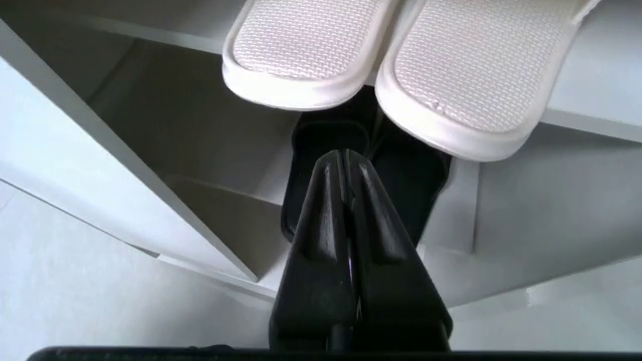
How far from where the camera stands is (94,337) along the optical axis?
626mm

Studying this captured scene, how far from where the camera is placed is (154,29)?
208mm

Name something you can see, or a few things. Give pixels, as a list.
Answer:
- black slippers (304, 163)

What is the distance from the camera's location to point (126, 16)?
0.21 meters
